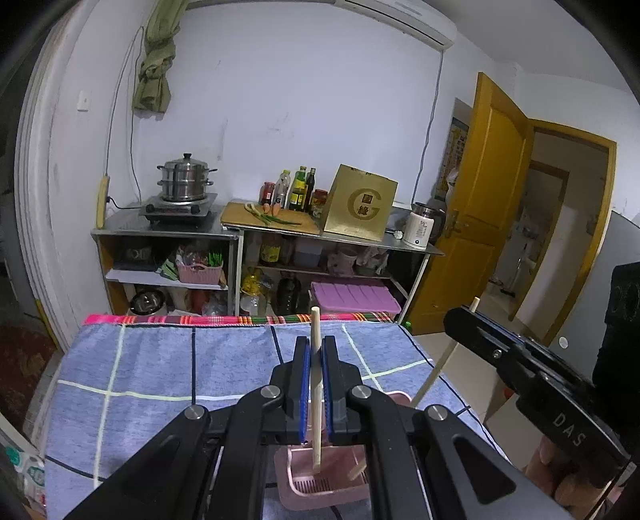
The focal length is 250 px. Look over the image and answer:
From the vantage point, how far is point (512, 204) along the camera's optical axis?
1.378 meters

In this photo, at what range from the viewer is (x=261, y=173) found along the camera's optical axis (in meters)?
1.310

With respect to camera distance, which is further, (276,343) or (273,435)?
(276,343)

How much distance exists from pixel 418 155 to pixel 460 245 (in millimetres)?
679

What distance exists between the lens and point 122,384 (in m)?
0.284

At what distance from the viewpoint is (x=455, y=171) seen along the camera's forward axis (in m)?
1.238

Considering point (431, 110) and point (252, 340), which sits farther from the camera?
point (431, 110)

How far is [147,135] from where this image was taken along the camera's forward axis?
99.3 cm

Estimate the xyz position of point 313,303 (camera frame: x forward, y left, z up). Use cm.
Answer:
(140.9, 2.4, -13.8)

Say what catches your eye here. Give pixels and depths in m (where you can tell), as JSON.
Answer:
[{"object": "yellow door", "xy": [492, 200], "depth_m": 1.309}, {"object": "blue checked cloth", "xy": [160, 360], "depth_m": 0.355}, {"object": "wooden chopstick", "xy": [316, 420], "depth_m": 0.136}, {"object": "gold bag", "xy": [360, 204], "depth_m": 1.065}, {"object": "steamer pot", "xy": [185, 178], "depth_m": 0.933}, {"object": "pink divided caddy", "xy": [296, 486]}]

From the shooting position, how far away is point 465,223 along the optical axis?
52.50 inches

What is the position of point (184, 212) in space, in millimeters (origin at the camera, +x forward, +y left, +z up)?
(912, 567, 286)

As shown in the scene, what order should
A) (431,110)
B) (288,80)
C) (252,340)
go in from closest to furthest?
(252,340)
(288,80)
(431,110)

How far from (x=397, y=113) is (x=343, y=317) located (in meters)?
1.417

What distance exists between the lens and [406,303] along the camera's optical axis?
4.800ft

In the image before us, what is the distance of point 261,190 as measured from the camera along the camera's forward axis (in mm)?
1361

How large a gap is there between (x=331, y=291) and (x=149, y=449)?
1.416 meters

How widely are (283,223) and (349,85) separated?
0.979 metres
